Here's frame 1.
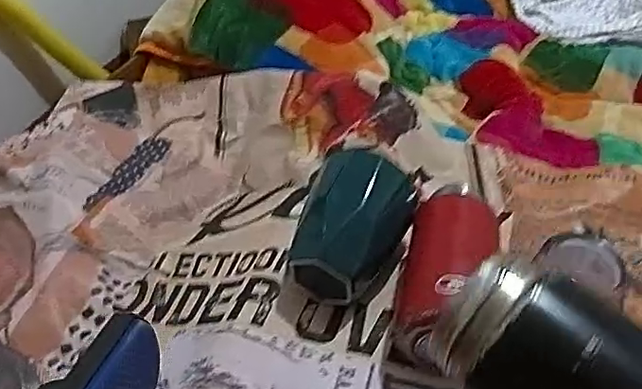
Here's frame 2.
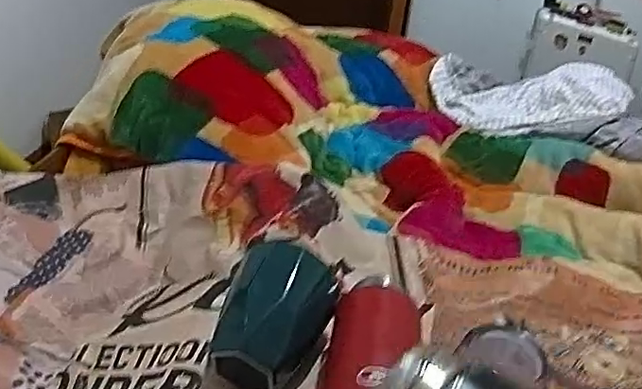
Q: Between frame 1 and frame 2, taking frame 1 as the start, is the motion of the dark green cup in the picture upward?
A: no
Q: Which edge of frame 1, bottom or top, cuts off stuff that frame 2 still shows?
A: top
